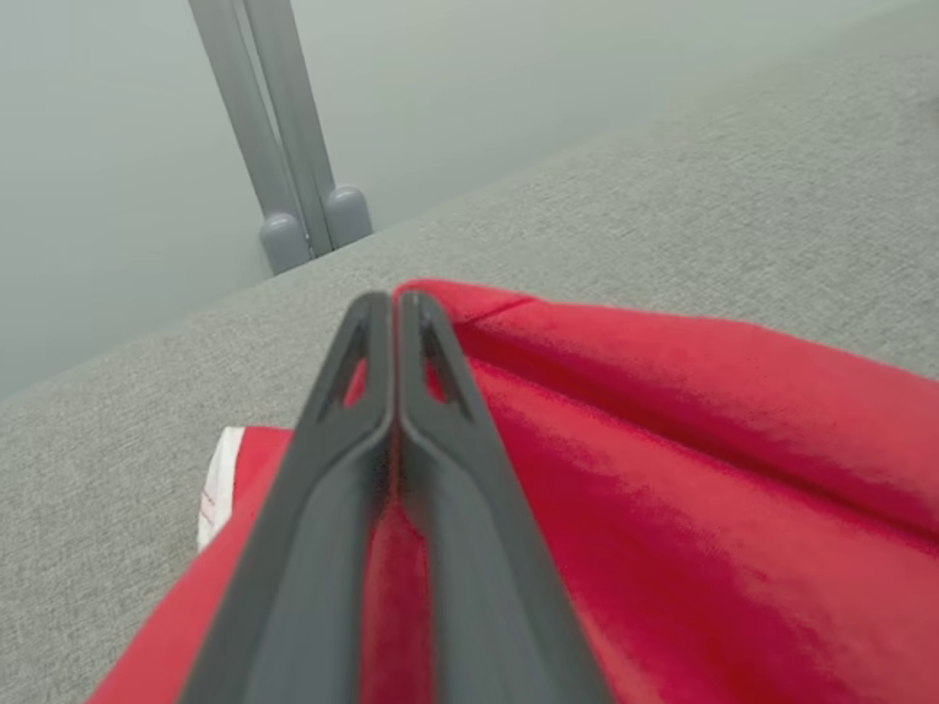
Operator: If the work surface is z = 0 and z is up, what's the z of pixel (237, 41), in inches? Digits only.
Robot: 2.3
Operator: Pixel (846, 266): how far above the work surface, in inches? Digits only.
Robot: 0.0
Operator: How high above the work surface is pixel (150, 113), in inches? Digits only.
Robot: 1.0
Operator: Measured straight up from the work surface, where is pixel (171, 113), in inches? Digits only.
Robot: 0.7
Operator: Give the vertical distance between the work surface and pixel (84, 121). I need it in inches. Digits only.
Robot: 1.5
